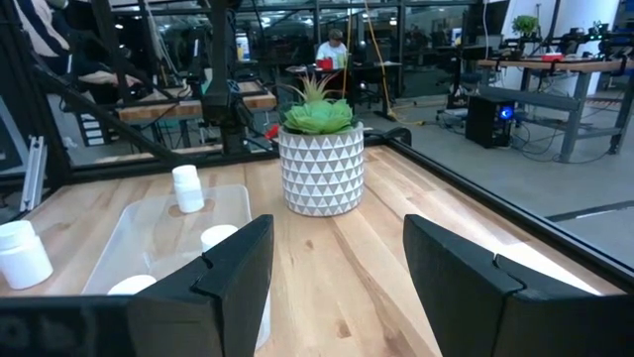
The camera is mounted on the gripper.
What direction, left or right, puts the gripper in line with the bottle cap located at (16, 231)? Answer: left
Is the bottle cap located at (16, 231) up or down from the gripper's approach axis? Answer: down
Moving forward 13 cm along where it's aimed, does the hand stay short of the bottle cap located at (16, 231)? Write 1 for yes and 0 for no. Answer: 1
